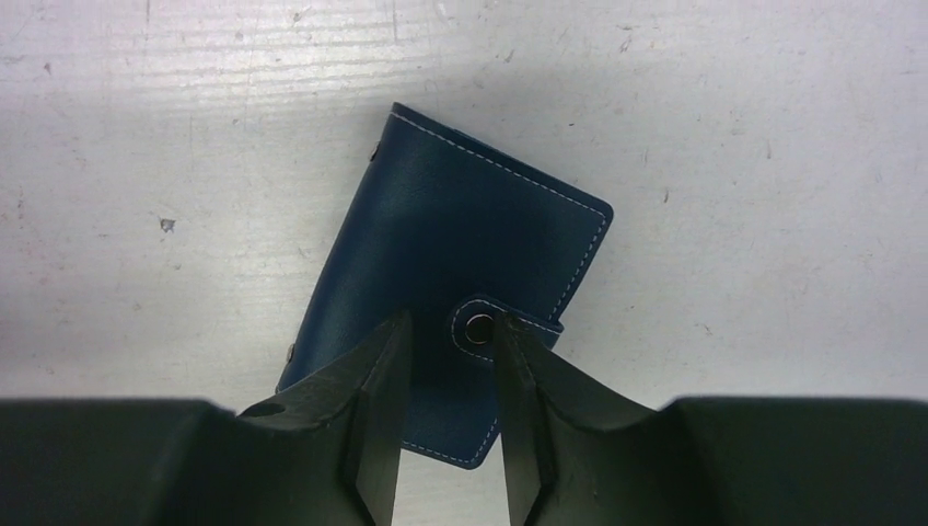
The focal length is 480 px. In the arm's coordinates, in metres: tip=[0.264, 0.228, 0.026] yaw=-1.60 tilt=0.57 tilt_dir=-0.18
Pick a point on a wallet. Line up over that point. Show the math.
Wallet: at (468, 240)
Going straight down, the gripper lands at: (450, 320)
Gap right in the picture ≈ 0.006 m
Gap up in the picture ≈ 0.025 m
Picture right, in the arm's axes = (cos(yaw), sin(yaw)) = (cos(-1.60), sin(-1.60)) = (-0.029, -1.000)
Picture up, in the arm's axes = (-sin(yaw), cos(yaw)) = (1.000, -0.029)
Move = gap right × picture right + gap up × picture up = 0.006 × (-0.029, -1.000) + 0.025 × (1.000, -0.029) = (0.025, -0.007) m
New position = tip + move = (0.264, 0.228) + (0.025, -0.007) = (0.289, 0.221) m
Length of the move = √(0.025² + (-0.007)²) = 0.026 m
Lined up to begin with (within 0.02 m)? 0.026 ≥ 0.02, so no
